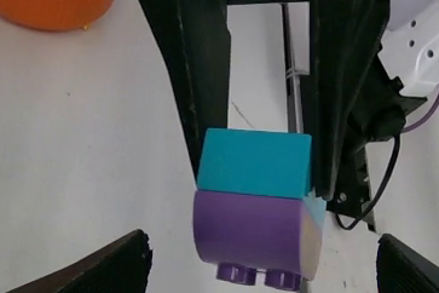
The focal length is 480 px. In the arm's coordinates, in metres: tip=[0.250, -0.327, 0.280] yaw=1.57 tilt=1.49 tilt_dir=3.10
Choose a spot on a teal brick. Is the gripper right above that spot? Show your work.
Teal brick: at (254, 161)
Going straight down, the gripper lands at: (260, 240)
Offset right in the picture ≈ -0.014 m
Offset up in the picture ≈ 0.011 m
Picture right, in the arm's axes = (cos(yaw), sin(yaw)) = (cos(1.57), sin(1.57)) = (0.001, 1.000)
Picture up, in the arm's axes = (-sin(yaw), cos(yaw)) = (-1.000, 0.001)
Move = offset right × picture right + offset up × picture up = -0.014 × (0.001, 1.000) + 0.011 × (-1.000, 0.001) = (-0.011, -0.014) m
Goal = tip + move = (0.250, -0.327) + (-0.011, -0.014) = (0.239, -0.341) m
Distance to move = √((-0.011)² + (-0.014)²) = 0.018 m
Lined up (within 0.02 m)? 0.018 < 0.02, so yes
